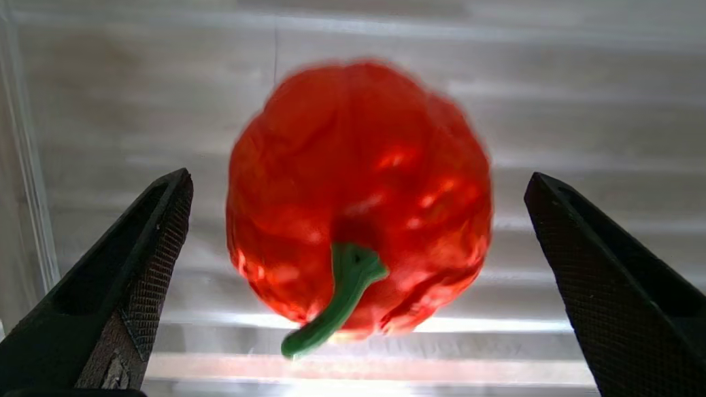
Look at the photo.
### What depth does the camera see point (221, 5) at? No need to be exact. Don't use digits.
Six inches.

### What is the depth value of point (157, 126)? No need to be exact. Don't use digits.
Seven inches.

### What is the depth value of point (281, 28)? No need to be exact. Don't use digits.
Seven inches.

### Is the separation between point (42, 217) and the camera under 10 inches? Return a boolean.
True

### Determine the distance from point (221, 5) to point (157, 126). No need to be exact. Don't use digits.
Two inches.

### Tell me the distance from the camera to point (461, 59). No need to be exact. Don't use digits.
Seven inches.

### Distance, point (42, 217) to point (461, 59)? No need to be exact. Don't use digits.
Seven inches.

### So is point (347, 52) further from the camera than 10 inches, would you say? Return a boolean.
False

